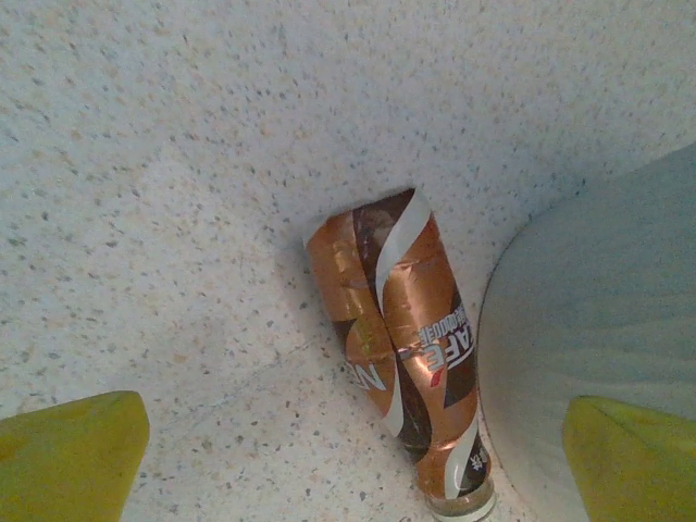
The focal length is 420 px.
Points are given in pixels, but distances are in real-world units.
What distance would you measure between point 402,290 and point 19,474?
0.126 metres

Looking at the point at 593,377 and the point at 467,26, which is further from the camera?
the point at 467,26

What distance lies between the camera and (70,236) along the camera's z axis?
0.600 ft

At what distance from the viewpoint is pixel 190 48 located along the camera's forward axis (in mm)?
215

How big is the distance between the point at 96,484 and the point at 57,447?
1.5 centimetres

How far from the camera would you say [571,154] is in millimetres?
293

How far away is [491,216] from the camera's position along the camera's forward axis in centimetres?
26.0

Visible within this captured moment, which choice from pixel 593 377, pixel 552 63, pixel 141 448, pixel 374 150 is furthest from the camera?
pixel 552 63

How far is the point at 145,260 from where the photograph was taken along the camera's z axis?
19.1 cm

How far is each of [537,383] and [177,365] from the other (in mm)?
165

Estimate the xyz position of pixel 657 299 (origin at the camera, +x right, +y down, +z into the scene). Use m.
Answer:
(0.112, 0.014, 0.152)

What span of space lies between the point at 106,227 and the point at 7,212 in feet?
0.124

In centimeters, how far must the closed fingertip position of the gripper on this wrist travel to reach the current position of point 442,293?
8.9

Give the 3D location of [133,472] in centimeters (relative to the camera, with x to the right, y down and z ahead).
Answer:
(-4.6, 4.6, 9.0)

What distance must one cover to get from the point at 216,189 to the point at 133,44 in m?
0.083

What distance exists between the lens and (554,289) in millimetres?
205

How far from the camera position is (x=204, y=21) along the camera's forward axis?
0.220 metres

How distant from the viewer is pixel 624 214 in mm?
183

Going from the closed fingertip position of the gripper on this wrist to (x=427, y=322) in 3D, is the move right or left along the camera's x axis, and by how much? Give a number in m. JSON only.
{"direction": "right", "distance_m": 0.030}

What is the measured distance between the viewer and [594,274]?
18.6 centimetres

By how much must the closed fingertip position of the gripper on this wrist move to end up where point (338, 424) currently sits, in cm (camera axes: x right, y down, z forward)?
(-0.6, 4.6, 11.4)

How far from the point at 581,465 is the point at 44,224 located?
0.689 ft

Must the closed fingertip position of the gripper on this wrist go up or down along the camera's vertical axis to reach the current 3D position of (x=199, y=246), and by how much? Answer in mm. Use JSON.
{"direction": "up", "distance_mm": 41}

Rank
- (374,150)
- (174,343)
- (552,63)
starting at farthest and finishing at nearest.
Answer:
1. (552,63)
2. (374,150)
3. (174,343)

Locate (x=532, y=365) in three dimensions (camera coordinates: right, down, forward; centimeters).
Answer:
(8.8, 5.0, 20.1)

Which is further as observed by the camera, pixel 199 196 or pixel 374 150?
pixel 374 150

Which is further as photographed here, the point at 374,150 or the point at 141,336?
the point at 374,150
